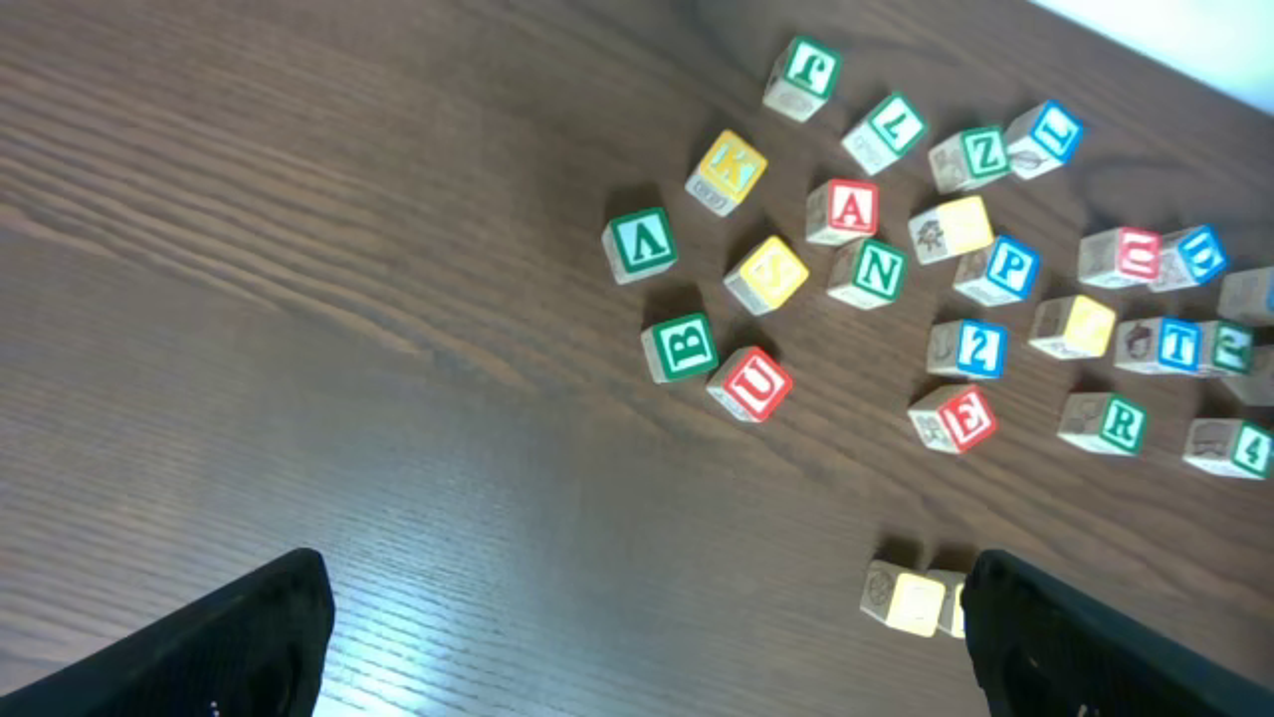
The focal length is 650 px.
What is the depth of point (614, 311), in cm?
36.4
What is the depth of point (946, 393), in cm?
38.0
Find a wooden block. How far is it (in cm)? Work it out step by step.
Location: (731, 168)
Endpoints: (703, 204), (748, 145)
Size in the image = √((748 - 703)² + (204 - 145)²) = 74 px
Physical size ≈ 4.0 cm
Distance = focal length × physical size / size in the image = 650 × 4.0 / 74 = 35.1 cm
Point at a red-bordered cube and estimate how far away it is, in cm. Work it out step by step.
Location: (749, 387)
Endpoints: (726, 362), (776, 408)
Size in the image = √((776 - 726)² + (408 - 362)²) = 68 px
Physical size ≈ 3.6 cm
Distance = focal length × physical size / size in the image = 650 × 3.6 / 68 = 34.4 cm
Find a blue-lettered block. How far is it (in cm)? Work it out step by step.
Location: (998, 269)
Endpoints: (965, 255), (1031, 288)
Size in the image = √((1031 - 965)² + (288 - 255)²) = 74 px
Physical size ≈ 4.2 cm
Distance = focal length × physical size / size in the image = 650 × 4.2 / 74 = 36.9 cm
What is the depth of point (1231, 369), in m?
0.406
